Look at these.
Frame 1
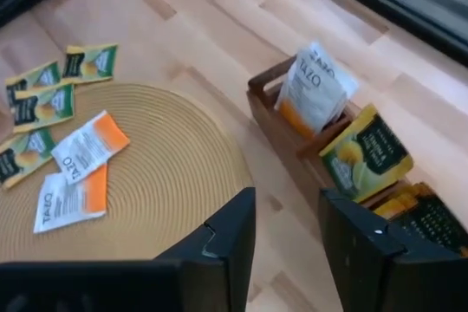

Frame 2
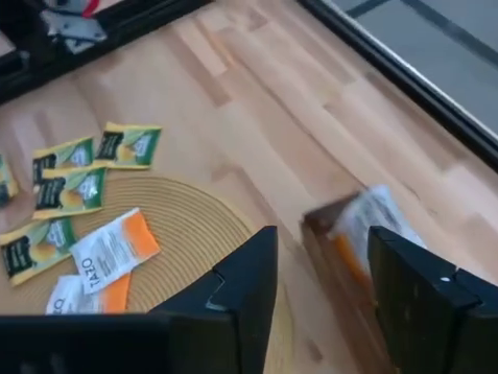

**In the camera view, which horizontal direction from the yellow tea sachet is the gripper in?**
right

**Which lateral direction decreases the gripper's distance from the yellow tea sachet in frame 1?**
right

